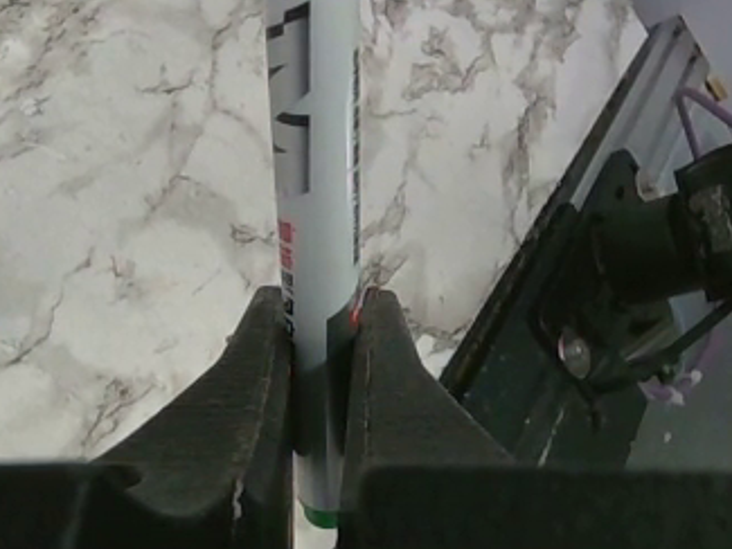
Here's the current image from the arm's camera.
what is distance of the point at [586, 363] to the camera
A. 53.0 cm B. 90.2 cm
A. 53.0 cm
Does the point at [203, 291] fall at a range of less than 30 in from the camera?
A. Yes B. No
A. Yes
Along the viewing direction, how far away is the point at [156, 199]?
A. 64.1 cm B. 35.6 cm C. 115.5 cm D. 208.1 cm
B. 35.6 cm
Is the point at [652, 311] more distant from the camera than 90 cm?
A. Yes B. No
B. No
